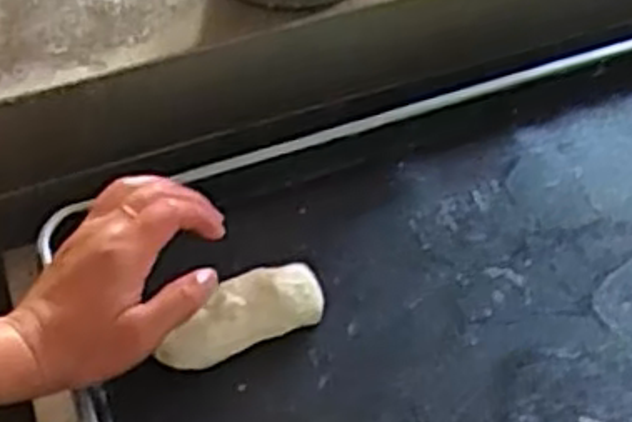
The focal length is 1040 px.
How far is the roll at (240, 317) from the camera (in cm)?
57.5
